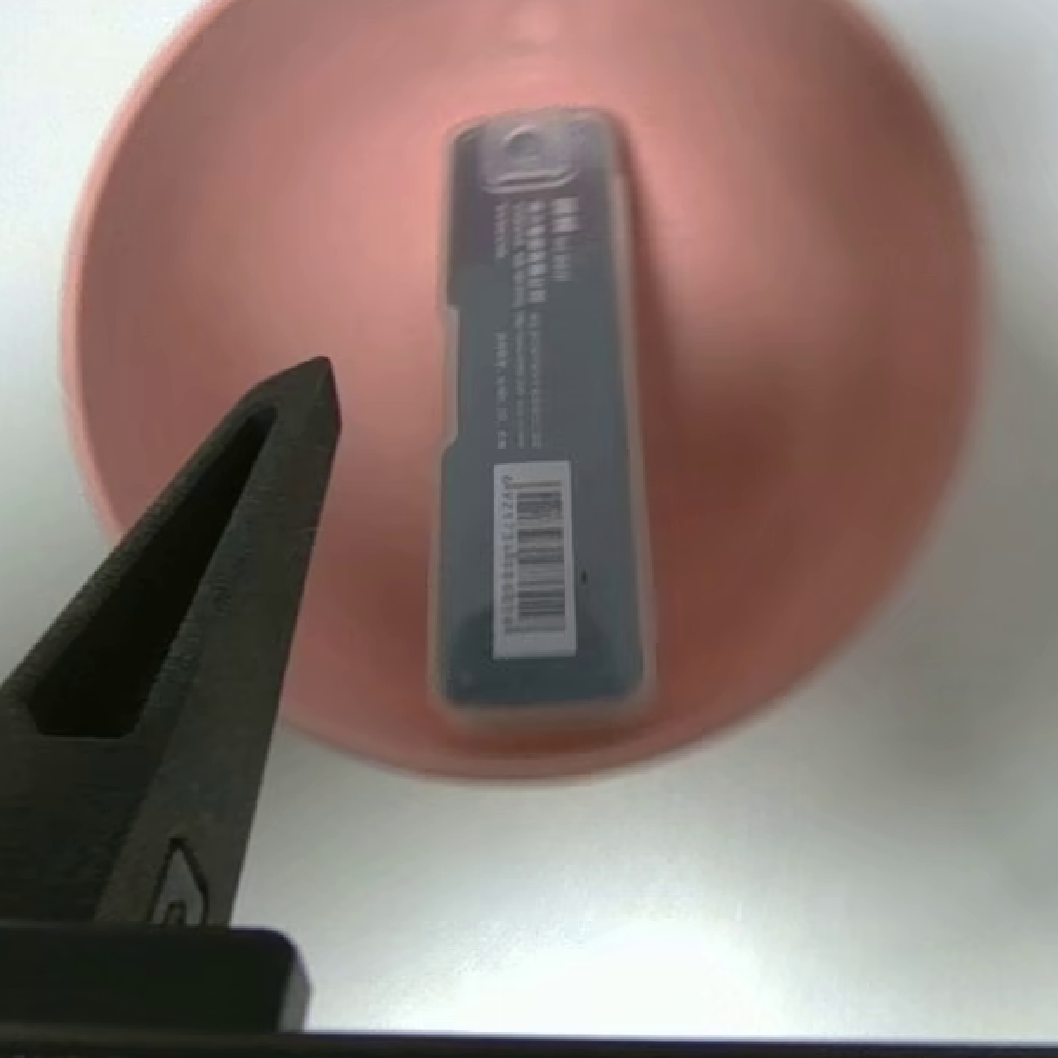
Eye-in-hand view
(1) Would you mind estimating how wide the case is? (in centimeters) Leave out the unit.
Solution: 3.4
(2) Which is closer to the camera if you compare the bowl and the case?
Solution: case
